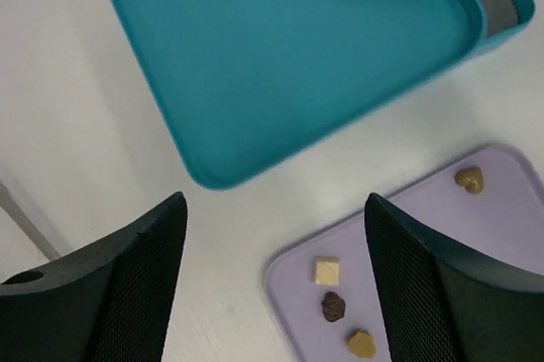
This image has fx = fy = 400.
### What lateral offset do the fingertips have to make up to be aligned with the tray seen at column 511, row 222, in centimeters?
24.2 cm to the right

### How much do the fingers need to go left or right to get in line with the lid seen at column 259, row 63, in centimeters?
1.1 cm to the left

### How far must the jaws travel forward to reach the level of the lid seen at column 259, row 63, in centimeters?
11.9 cm

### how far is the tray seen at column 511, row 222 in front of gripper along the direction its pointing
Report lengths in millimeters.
127 mm

